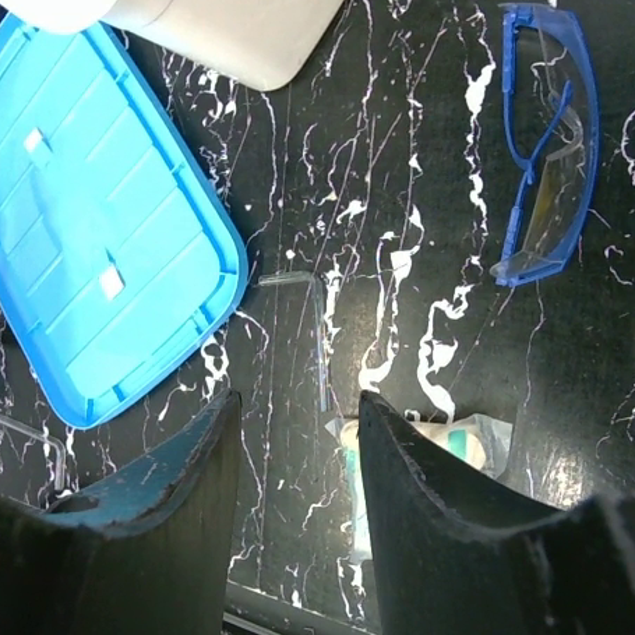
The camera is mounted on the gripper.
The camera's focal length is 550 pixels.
end effector to the rectangular white plastic tub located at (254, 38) axial: 0.246 m
remaining stroke from fingertips to the blue lid located at (105, 243): 0.264 m
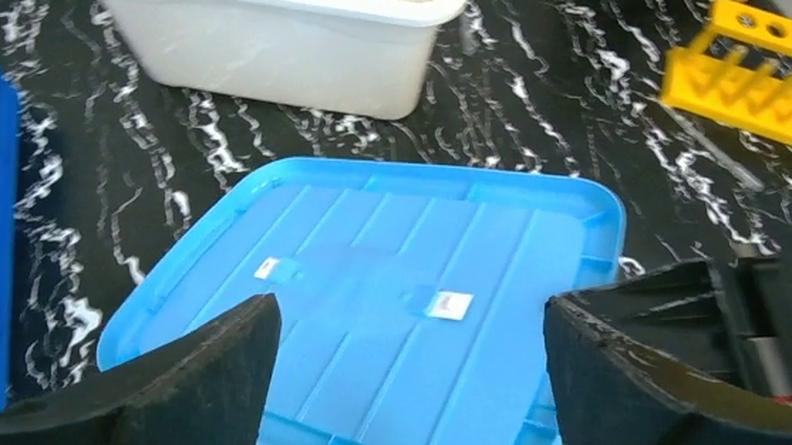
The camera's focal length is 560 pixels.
end effector to the blue tray located at (411, 275) axial: 0.135 m
remaining stroke from fingertips to the rectangular white plastic tub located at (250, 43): 0.343 m
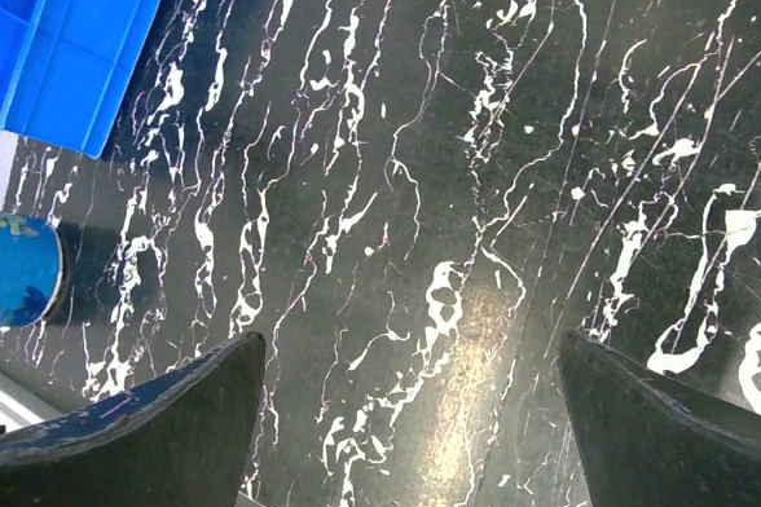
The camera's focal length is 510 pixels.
end effector to the blue bin located at (73, 31) axial: 0.337 m
